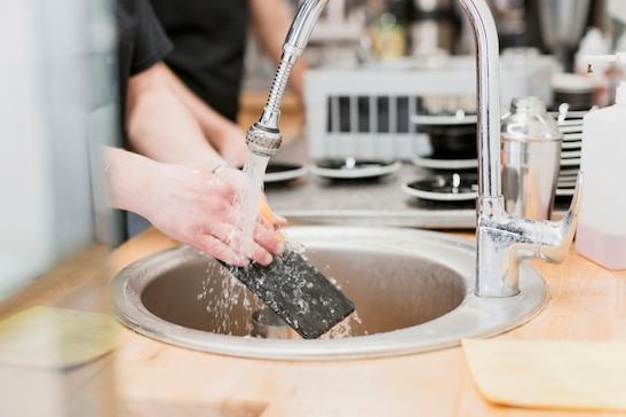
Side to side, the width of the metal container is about 7cm.
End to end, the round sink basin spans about 56cm.
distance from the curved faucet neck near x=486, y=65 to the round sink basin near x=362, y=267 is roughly 41cm
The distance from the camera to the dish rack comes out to 227cm.
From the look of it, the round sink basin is 174cm from the camera.
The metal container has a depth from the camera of 164cm.
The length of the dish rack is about 45cm.
